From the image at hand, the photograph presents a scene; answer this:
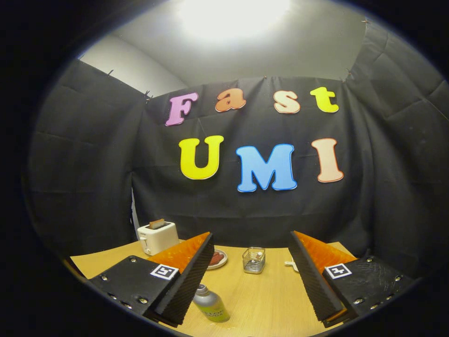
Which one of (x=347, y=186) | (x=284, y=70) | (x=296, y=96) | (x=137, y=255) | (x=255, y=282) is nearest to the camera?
(x=255, y=282)

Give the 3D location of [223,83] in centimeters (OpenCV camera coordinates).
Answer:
(-3.4, -75.5, 101.6)

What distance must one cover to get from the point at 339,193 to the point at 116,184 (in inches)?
60.83

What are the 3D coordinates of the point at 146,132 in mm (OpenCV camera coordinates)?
(-666, -340, 1148)

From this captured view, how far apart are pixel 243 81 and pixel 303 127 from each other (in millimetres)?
605

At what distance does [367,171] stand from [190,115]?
1243mm

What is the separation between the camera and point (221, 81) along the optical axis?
1.025 meters

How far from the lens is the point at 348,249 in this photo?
1.900 feet

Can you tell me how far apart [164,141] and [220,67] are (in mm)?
1866

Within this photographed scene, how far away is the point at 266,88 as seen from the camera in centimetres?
91.2

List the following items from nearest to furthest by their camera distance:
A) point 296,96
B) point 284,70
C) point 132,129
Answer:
1. point 296,96
2. point 132,129
3. point 284,70

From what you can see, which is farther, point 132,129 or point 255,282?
point 132,129

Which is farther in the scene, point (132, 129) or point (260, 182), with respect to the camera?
point (132, 129)

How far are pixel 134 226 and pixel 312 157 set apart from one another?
4.797 feet

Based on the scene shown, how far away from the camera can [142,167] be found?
1.100m

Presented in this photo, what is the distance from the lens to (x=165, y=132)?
1.080 meters

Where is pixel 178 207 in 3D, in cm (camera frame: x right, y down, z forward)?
(-31.1, 28.5, 95.4)

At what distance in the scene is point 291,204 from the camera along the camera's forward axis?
0.758 m

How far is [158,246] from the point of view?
22.30 inches

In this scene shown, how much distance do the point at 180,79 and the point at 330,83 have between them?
243.9 centimetres

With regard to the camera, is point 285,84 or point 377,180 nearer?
point 377,180

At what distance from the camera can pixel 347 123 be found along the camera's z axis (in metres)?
0.711

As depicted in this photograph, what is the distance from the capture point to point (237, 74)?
2043 mm
